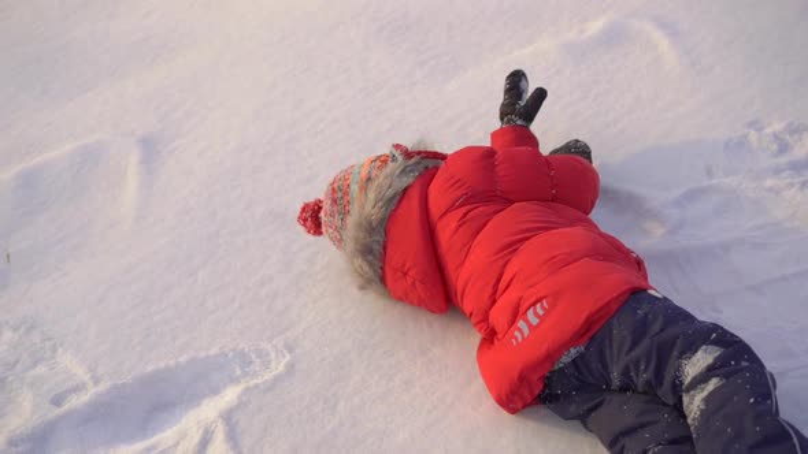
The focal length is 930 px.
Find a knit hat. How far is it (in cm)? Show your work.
Location: (354, 192)
Edge pixels: (306, 230), (437, 152)
Size in pixels = sqrt((437 - 306)^2 + (230 - 152)^2) = 152 px
Actual size: about 28.1 cm
Distance = focal length * actual size / size in pixels = 930 * 28.1 / 152 = 171.9 cm
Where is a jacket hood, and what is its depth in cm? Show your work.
Location: (378, 218)
Edge pixels: (358, 282), (403, 157)
Size in pixels = sqrt((403 - 358)^2 + (282 - 157)^2) = 133 px
Actual size: about 23.5 cm
Distance = focal length * actual size / size in pixels = 930 * 23.5 / 133 = 164.3 cm
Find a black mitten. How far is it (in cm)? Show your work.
Location: (519, 100)
Edge pixels: (518, 123), (522, 71)
Size in pixels = sqrt((522 - 518)^2 + (123 - 71)^2) = 52 px
Actual size: about 10.6 cm
Distance = focal length * actual size / size in pixels = 930 * 10.6 / 52 = 189.6 cm
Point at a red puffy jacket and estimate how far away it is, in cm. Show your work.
Location: (511, 257)
Edge pixels: (443, 162), (577, 345)
Size in pixels = sqrt((577 - 443)^2 + (345 - 162)^2) = 227 px
Actual size: about 38.9 cm
Distance = focal length * actual size / size in pixels = 930 * 38.9 / 227 = 159.4 cm
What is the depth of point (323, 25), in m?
2.332
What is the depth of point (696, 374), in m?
1.359
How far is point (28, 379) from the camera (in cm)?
165.2
